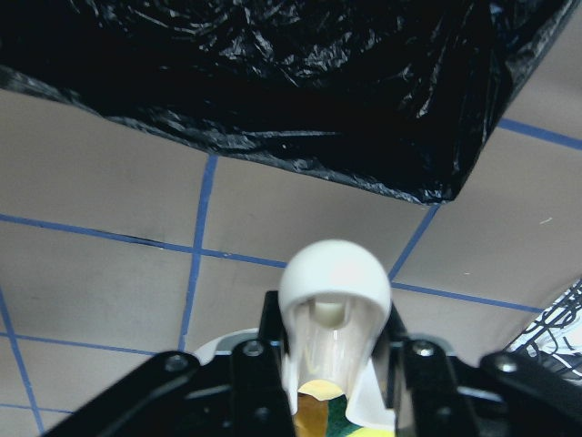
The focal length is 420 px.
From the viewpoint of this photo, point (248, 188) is 41.2 centimeters away.
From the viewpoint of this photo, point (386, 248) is 46.3 centimeters away.
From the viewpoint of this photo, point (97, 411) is 8.5 centimeters away.
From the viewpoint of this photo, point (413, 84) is 33.0 centimeters away.
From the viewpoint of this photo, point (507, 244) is 46.1 centimeters away.
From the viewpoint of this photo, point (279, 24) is 31.6 centimeters away.
